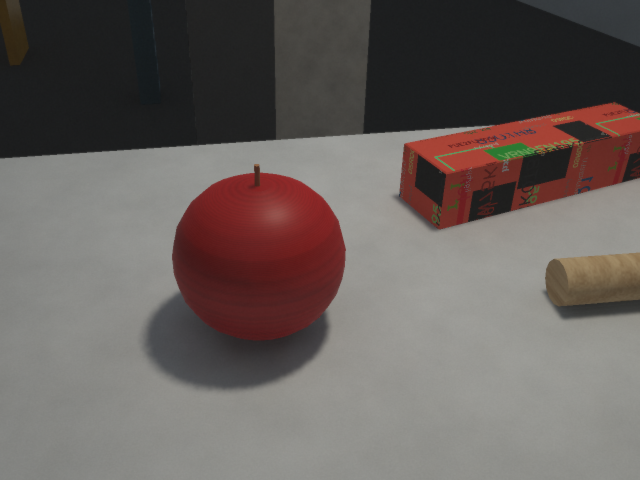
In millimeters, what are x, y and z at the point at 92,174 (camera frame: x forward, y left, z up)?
(473, 160, 46)

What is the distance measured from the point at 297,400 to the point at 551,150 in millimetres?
242

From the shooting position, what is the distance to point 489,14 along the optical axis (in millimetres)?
4130

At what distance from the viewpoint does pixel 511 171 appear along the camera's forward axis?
1.380 ft

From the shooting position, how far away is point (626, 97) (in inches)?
116.24

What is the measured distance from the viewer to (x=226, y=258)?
284mm

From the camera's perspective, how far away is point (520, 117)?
273.2 cm

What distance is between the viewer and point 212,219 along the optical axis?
0.291 metres

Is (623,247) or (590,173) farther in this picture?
(590,173)

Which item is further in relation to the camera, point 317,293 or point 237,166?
point 237,166

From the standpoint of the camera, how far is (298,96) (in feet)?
6.531

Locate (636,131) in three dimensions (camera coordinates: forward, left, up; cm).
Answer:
(45.6, -21.5, 7.4)

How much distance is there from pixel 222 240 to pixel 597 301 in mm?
199

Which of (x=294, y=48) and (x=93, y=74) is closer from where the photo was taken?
(x=294, y=48)

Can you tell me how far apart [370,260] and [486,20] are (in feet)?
13.033

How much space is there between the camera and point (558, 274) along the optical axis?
34.9cm

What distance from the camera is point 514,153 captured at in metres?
0.422

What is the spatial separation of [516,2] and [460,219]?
14.576ft

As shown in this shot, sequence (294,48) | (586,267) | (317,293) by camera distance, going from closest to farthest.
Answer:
(317,293), (586,267), (294,48)

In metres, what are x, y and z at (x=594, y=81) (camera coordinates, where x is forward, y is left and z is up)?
(3.123, -1.277, 0.737)

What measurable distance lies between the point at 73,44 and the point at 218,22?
2.276m

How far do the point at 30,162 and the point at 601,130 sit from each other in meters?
0.402

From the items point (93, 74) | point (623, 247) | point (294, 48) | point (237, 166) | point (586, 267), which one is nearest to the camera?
point (586, 267)
